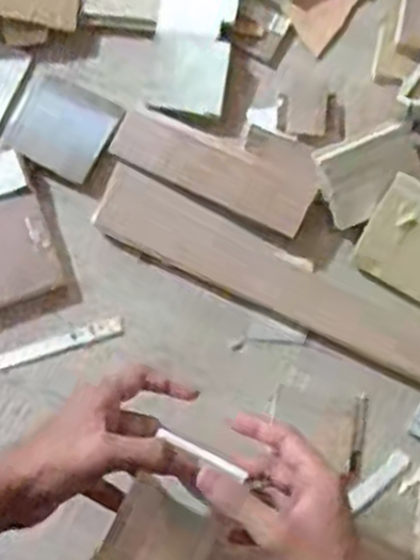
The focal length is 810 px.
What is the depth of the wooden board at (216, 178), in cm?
66.6
